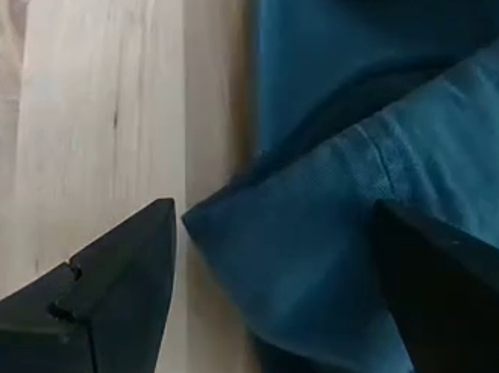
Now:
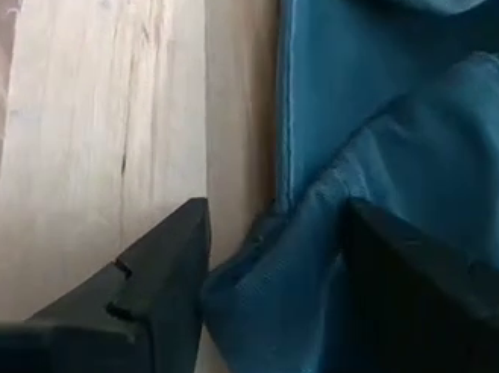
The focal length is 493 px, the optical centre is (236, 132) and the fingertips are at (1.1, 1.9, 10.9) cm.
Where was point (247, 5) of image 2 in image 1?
out of view
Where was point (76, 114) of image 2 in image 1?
[77, 83]
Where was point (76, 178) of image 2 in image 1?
[77, 133]
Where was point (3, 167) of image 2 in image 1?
[20, 123]
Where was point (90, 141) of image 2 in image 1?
[88, 104]
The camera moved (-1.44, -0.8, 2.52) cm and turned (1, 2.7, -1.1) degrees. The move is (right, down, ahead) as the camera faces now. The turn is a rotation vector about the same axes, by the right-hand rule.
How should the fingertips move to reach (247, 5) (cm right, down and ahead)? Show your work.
Match in image 1: out of view, so can't triangulate
Depth ≈ 13.4 cm
Right of the camera = (x - centre x) × depth / focal length = (247 - 236) × 13.4 / 493 = 0.3 cm
Down from the camera = (y - centre y) × depth / focal length = (5 - 132) × 13.4 / 493 = -3.5 cm
From the fingertips = (right, down, depth) - fingertips = (0.3, -3.5, 13.4) - (1.1, 1.9, 10.9) = (-0.8, -5.4, 2.5) cm
Between the fingers? no
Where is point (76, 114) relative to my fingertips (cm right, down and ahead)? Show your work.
Match in image 1: (77, 83)
Lens distortion: small
With the camera's turn undone = (77, 83) rotated by (-1, -2.7, 1.1) degrees = (52, 88)
Shift in y = 88 - 114 = -26 px
Pixels from centre = 88 - 132 = -44 px
Depth = (focal length × move down - pixels from centre × move ahead) / shift = (493 × (-0.8) - (-44) × 2.52) / (-26) = (-394.4 - (-110.88)) / (-26) = -283.52 / (-26) = 10.9 cm
Right of the camera = (x - centre x) × depth / focal length = (76 - 236) × 10.9 / 493 = -3.5 cm
Down from the camera = (y - centre y) × depth / focal length = (114 - 132) × 10.9 / 493 = -0.4 cm
From the fingertips = (right, down, depth) - fingertips = (-3.5, -0.4, 10.9) - (1.1, 1.9, 10.9) = (-4.6, -2.3, 0.0) cm
Between the fingers? no
